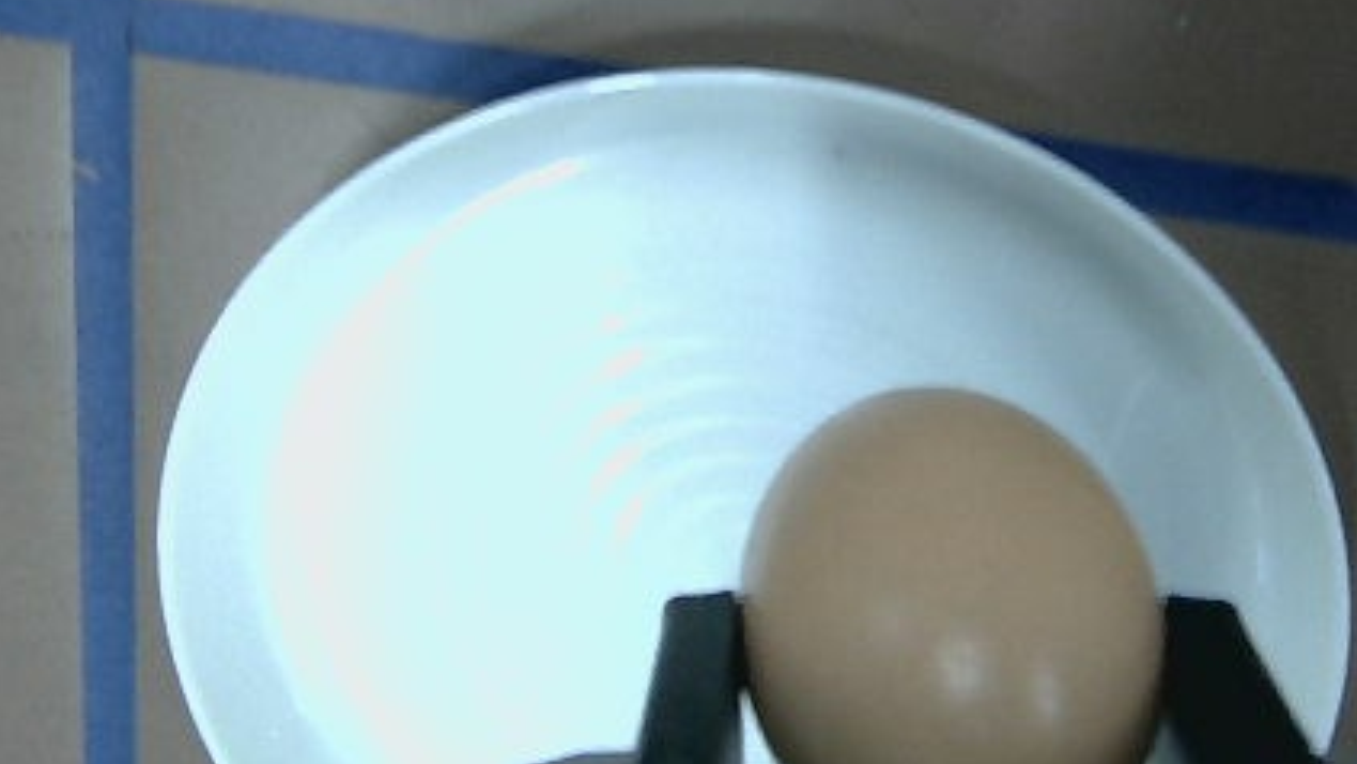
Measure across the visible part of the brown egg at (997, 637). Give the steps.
Physical size: about 3.9 cm
Opposite edges: (745, 637), (1162, 637)
Size in pixels = 1162 - 745 = 417 px
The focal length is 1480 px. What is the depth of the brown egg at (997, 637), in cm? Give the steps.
Depth = focal length * physical size / size in pixels = 1480 * 3.9 / 417 = 13.8 cm
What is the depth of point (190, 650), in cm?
24.0
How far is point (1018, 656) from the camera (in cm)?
12.9
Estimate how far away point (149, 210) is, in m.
0.235
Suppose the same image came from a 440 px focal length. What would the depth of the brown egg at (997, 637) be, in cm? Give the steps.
Depth = focal length * physical size / size in pixels = 440 * 3.9 / 417 = 4.1 cm
